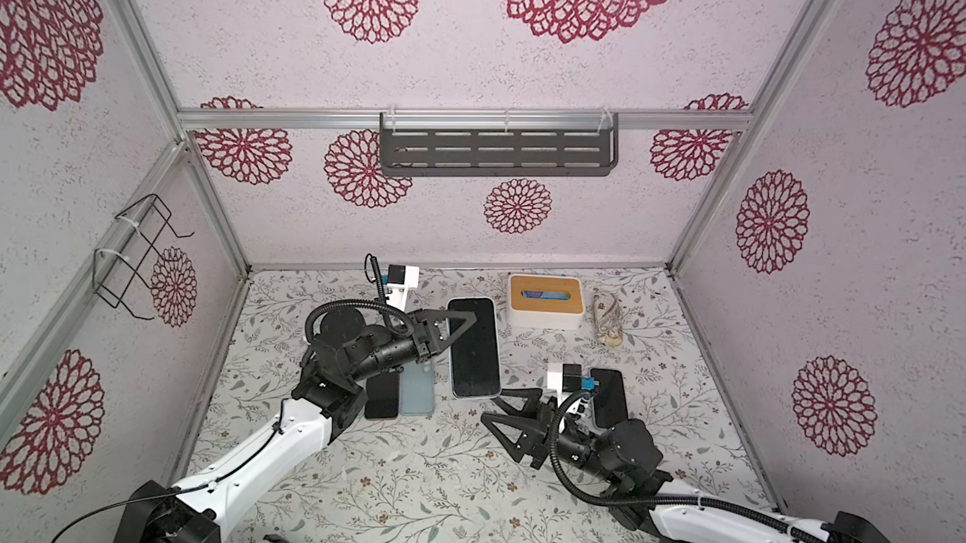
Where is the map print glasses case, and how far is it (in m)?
(606, 311), 1.104 m
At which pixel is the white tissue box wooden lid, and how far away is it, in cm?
(537, 301), 112.4 cm
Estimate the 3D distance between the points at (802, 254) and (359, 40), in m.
0.92
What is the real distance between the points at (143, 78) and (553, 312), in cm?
95.2
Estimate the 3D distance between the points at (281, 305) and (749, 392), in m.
1.11
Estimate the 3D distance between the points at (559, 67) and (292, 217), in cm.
69.9
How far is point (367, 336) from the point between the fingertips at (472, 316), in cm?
17.3
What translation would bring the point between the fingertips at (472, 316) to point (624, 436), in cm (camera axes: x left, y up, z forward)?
-18.7, -15.2, -9.9
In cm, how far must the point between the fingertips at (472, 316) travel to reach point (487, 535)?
41.9
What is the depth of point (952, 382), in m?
0.61
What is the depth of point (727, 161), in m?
1.02
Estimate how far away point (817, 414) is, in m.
0.83
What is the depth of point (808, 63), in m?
0.84
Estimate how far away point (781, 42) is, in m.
0.85
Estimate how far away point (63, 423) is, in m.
0.69
